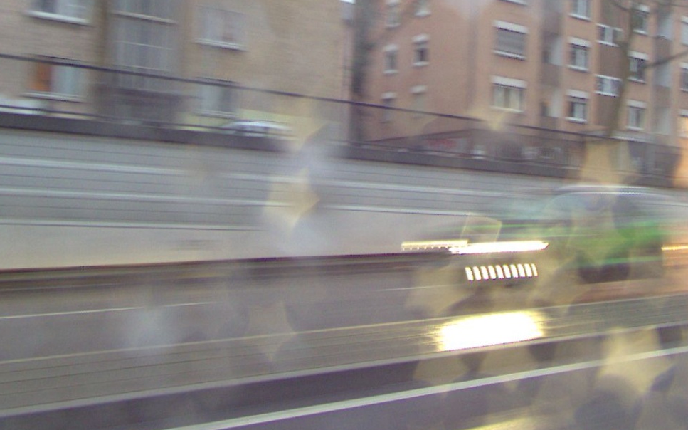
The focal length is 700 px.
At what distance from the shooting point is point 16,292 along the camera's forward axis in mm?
12139

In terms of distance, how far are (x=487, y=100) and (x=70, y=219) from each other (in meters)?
26.3

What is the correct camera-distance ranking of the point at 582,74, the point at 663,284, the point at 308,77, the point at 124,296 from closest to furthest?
1. the point at 663,284
2. the point at 124,296
3. the point at 308,77
4. the point at 582,74

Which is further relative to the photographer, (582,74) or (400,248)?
(582,74)

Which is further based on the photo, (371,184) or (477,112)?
(477,112)

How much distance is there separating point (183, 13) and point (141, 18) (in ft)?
5.49

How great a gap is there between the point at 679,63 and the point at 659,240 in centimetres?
3772

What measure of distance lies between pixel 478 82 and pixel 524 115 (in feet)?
11.3

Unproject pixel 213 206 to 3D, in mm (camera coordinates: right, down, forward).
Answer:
(-2599, -158, 13968)

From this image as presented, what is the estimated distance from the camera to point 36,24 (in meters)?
24.7

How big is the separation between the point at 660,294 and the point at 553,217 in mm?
1814

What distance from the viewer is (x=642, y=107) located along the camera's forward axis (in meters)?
41.1

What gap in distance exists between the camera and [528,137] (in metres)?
36.8

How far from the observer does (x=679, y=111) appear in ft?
140

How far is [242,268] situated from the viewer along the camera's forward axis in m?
13.9

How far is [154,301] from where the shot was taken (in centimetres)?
1335

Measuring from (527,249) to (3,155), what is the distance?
8.84m

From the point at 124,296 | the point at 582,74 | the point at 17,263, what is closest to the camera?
the point at 17,263

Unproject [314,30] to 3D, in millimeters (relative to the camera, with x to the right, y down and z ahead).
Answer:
(-1302, -7726, 30281)

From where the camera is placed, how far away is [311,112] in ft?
99.9

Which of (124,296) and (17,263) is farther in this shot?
(124,296)

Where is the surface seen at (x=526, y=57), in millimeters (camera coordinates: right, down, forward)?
(9529, -7952, 36412)

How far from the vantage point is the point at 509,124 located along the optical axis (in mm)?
35950
